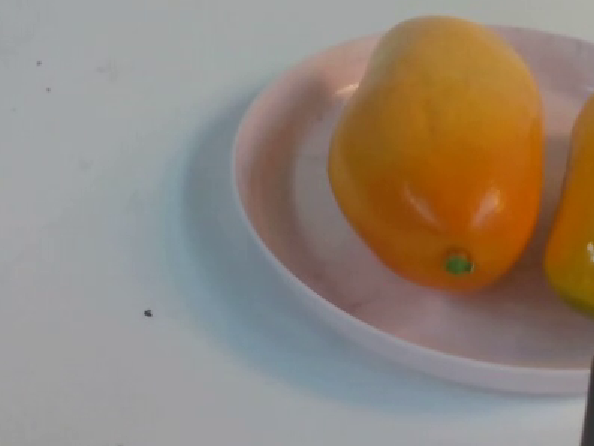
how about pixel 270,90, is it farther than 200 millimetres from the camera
yes
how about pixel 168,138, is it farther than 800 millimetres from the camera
no
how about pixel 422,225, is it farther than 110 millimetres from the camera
yes
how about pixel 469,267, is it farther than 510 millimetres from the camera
no
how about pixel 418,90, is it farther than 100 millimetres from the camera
yes
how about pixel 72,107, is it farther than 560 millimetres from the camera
no
